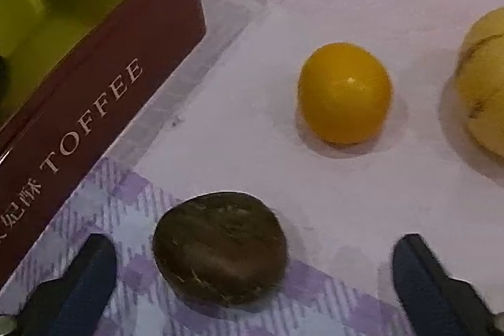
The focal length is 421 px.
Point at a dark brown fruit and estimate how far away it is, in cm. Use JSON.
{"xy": [220, 248], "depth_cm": 11.5}
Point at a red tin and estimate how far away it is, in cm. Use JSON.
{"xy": [67, 156], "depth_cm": 15.0}
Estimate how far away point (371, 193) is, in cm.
15.1
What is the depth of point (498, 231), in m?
0.136
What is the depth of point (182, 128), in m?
0.175
